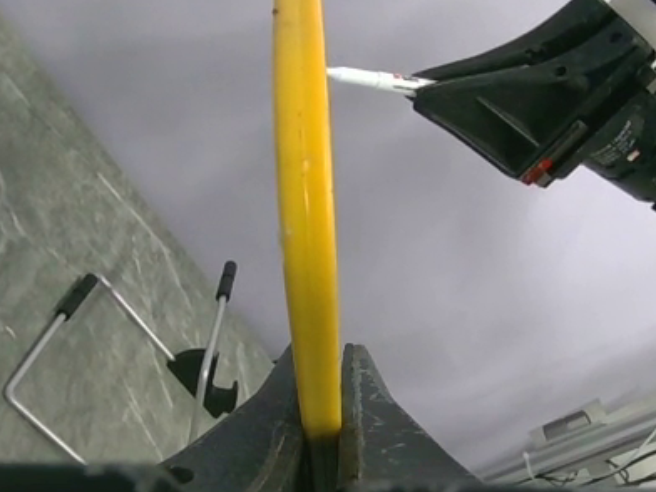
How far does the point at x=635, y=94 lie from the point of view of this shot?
35.1 centimeters

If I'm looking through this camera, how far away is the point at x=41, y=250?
49.9 centimeters

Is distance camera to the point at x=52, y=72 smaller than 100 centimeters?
yes

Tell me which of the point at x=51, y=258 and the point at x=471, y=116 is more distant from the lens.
the point at x=51, y=258

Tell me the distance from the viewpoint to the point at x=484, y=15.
62.0 centimeters

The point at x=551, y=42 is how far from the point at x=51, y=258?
38.2 centimeters

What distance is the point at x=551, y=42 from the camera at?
36.8 centimeters

